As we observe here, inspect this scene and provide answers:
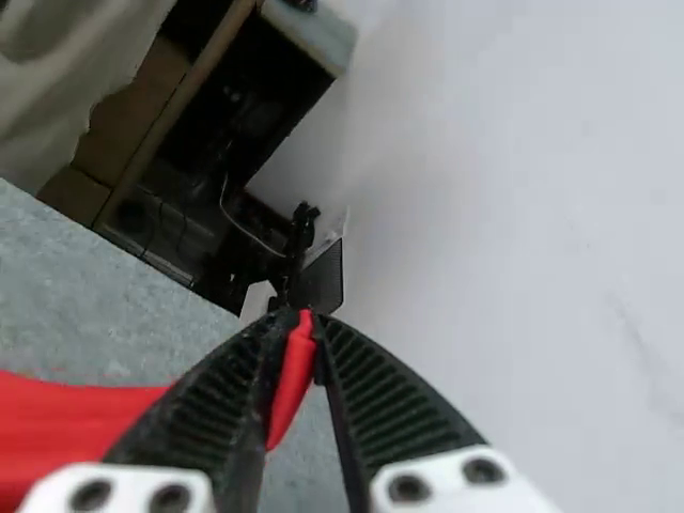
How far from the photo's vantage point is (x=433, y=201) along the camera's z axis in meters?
0.920

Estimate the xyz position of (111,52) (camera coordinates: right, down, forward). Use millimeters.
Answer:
(-299, -263, 650)

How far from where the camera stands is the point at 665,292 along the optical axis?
0.514 meters

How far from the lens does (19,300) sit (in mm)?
359

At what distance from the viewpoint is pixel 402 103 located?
113.2cm

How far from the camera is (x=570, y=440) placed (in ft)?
1.762

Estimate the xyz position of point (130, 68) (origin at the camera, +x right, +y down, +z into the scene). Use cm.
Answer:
(-30.6, -27.0, 72.7)

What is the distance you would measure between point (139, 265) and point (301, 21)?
30.63 inches

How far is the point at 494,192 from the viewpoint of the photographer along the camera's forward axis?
79.0 centimetres

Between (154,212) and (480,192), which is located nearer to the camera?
(480,192)

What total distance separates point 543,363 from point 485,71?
1.907 ft

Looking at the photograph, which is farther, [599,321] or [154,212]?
[154,212]

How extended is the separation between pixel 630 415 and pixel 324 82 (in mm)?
949

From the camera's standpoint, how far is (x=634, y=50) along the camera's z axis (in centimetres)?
66.1

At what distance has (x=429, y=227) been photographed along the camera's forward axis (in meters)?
0.899

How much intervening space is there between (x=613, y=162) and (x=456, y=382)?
0.361m

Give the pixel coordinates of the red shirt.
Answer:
(84, 412)

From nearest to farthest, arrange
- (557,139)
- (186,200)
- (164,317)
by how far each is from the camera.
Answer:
(164,317)
(557,139)
(186,200)
